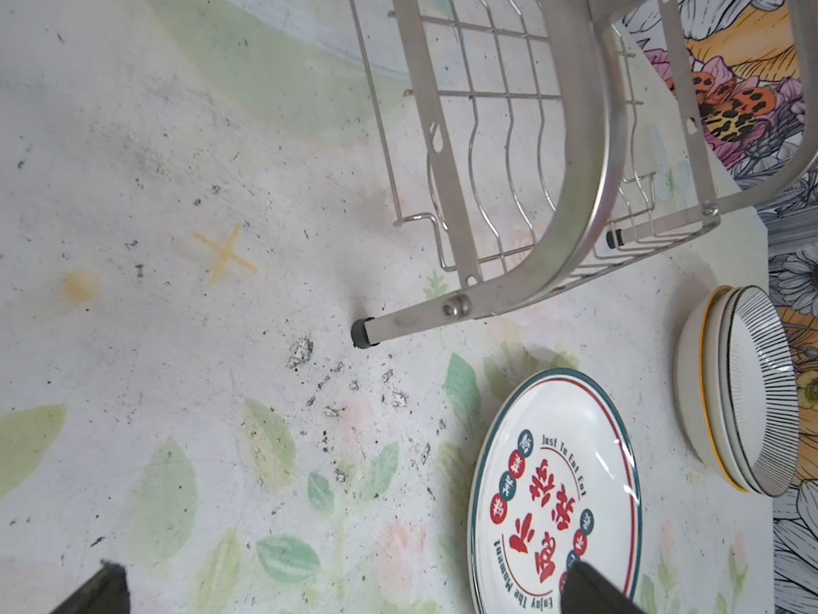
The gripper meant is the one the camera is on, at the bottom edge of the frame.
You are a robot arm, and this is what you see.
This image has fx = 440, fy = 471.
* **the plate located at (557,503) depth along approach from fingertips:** 17.1 centimeters
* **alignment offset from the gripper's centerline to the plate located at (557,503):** right: 15.4 centimeters and down: 15.2 centimeters
